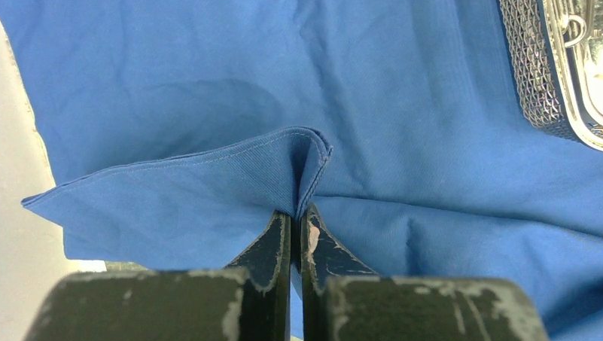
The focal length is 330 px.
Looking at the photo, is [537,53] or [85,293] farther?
[537,53]

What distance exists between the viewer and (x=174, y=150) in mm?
298

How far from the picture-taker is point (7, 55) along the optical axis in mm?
337

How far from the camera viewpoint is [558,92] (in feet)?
0.61

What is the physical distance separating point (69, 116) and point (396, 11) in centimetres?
31.4

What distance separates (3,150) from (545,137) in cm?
49.9

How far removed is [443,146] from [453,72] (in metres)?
0.06

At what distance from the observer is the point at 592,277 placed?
245mm

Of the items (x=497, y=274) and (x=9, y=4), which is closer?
(x=497, y=274)

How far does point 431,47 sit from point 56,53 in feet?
1.12

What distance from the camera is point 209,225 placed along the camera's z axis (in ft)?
0.65

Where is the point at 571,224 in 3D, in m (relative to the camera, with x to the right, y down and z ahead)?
(0.210, 0.042, 0.251)

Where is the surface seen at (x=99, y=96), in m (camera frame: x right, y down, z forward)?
(-0.191, -0.070, 0.305)

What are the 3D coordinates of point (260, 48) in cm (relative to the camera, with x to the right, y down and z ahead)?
(-3.4, -10.3, 27.3)

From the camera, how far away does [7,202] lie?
12.81 inches

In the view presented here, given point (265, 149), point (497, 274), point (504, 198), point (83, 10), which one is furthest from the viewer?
point (83, 10)

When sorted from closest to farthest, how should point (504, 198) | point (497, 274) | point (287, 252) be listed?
point (287, 252) < point (497, 274) < point (504, 198)

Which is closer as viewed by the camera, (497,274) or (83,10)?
(497,274)

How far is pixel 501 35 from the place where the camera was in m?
0.24

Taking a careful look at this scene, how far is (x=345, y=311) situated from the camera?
0.03 m

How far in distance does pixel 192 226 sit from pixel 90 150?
0.18 m

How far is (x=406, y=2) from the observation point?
0.25 meters

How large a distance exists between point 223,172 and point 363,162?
14.7 centimetres
